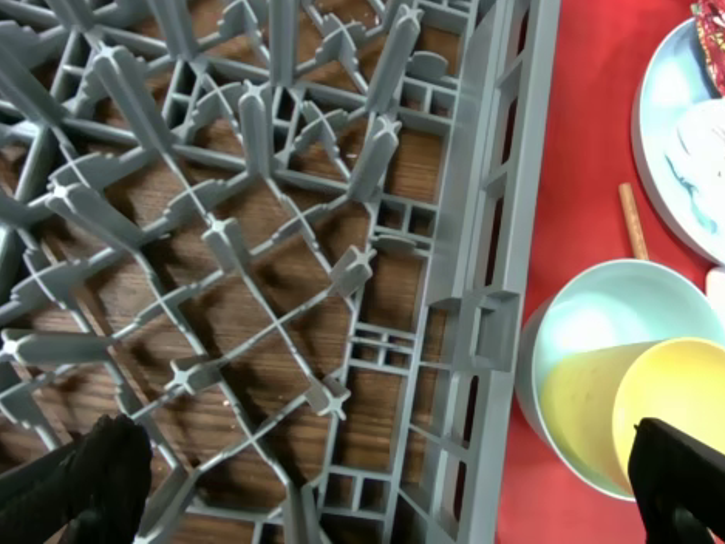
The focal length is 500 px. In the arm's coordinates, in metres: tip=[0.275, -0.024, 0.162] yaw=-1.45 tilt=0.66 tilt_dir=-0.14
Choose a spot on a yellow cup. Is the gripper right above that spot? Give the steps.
Yellow cup: pixel (676, 380)
Going straight down, the gripper lands at: (341, 405)
Offset right in the picture: about 0.146 m
Offset up in the picture: about 0.007 m
Picture right, in the arm's axes = (cos(yaw), sin(yaw)) = (cos(-1.45), sin(-1.45)) = (0.121, -0.993)
Picture up, in the arm's axes = (-sin(yaw), cos(yaw)) = (0.993, 0.121)
Move = offset right * picture right + offset up * picture up = 0.146 * (0.121, -0.993) + 0.007 * (0.993, 0.121) = (0.025, -0.144) m
New position = tip + move = (0.275, -0.024) + (0.025, -0.144) = (0.300, -0.168) m
Distance to move = sqrt(0.025^2 + (-0.144)^2) = 0.146 m
Lined up (within 0.02 m)? 0.146 >= 0.02, so no
